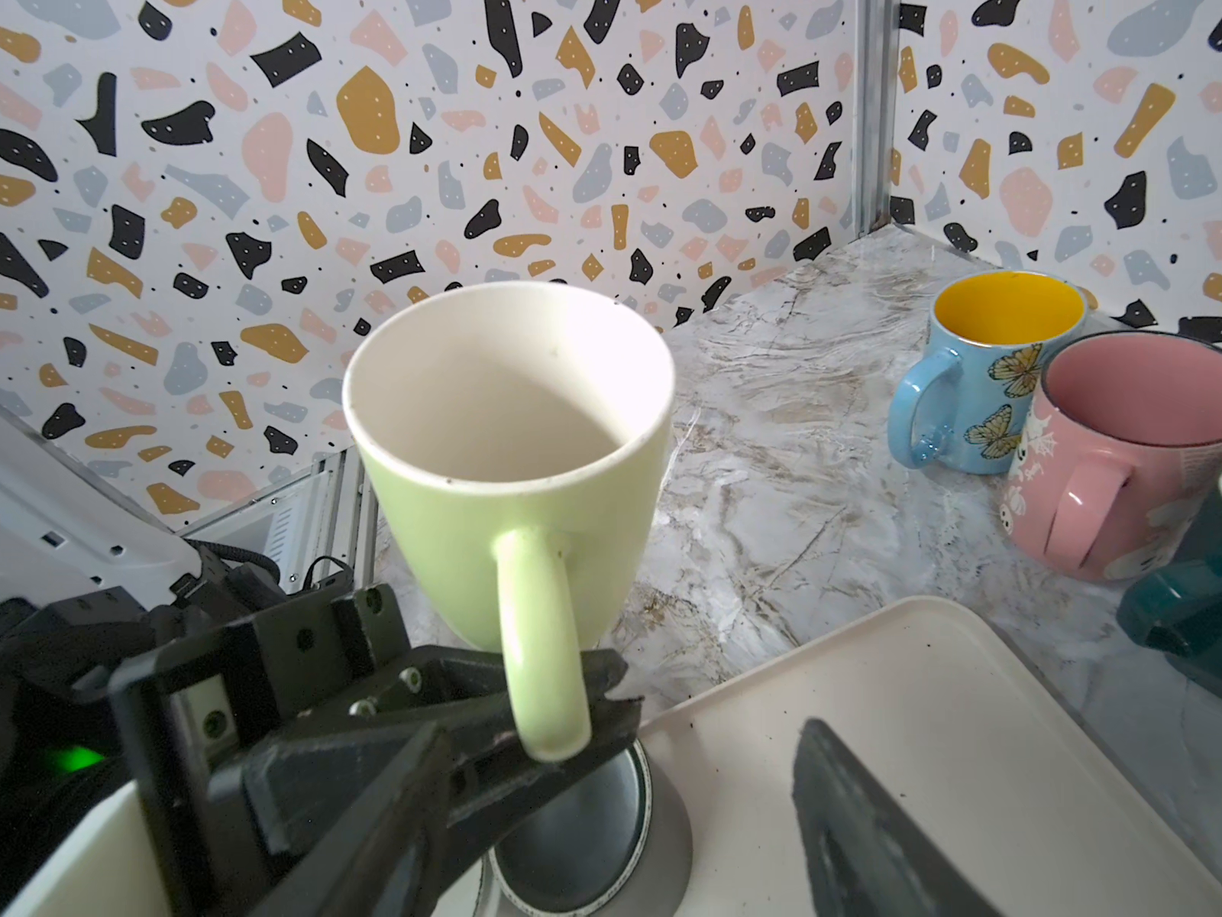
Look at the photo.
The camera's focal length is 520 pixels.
**Question:** Depth comparison between the handle seen at 540,635 and the tray seen at 933,715: which is farther? Tell me briefly.
**Answer:** Looks like the tray.

